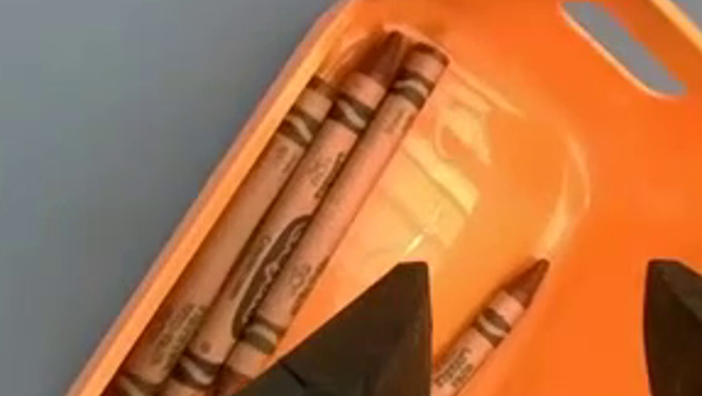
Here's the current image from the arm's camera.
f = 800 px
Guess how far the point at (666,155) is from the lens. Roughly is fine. 17cm.
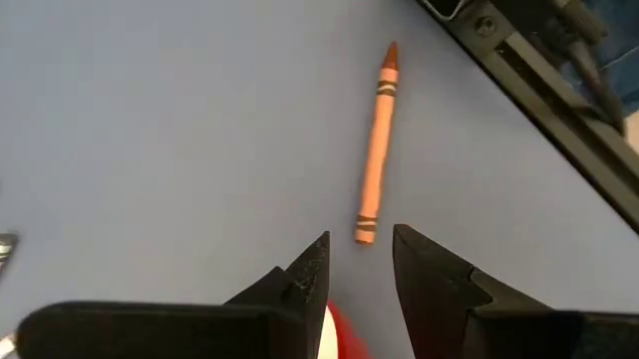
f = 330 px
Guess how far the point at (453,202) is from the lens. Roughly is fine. 15cm.
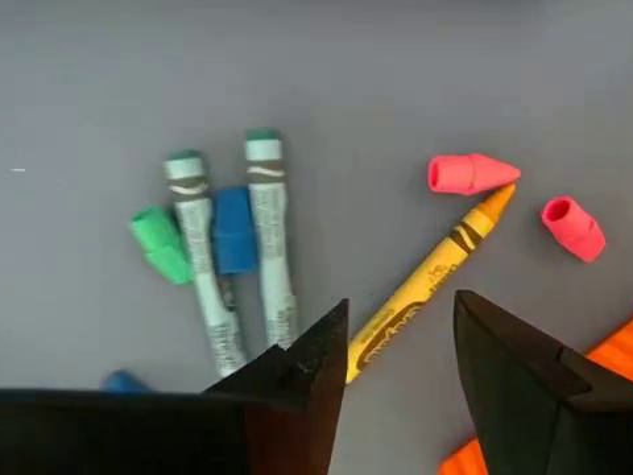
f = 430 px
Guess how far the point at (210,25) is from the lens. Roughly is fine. 12cm.
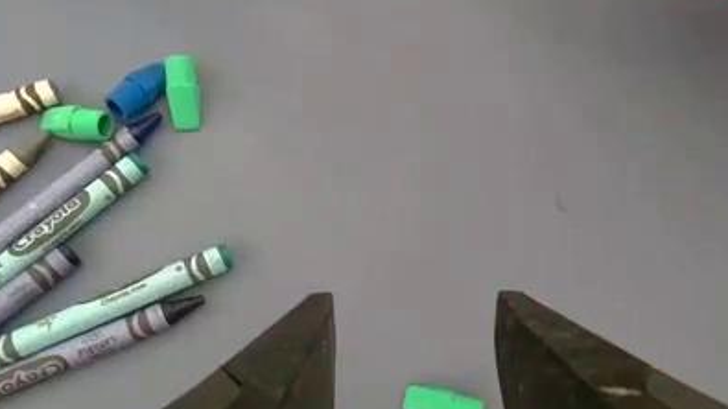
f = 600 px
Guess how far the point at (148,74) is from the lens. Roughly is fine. 20cm.
